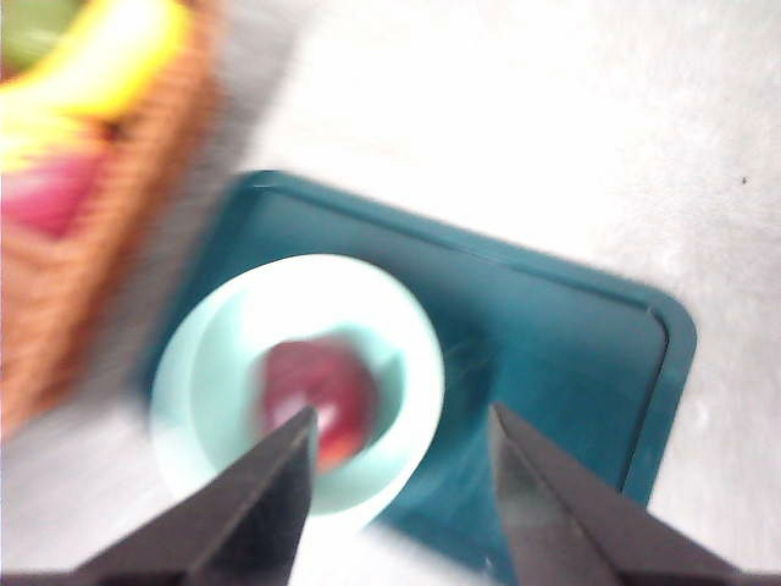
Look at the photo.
<question>Is the claim 'the dark tray located at (583, 348) is not on the right side of the photo' correct?
(a) yes
(b) no</question>
<answer>b</answer>
<question>Would shoving the basket located at (57, 281) rightward bring it closer to the middle of the picture?
(a) yes
(b) no</question>
<answer>a</answer>
<question>Which way does the dark tray located at (583, 348) travel if it's shoved outward, away from the photo's middle, left or right?
(a) right
(b) left</question>
<answer>a</answer>
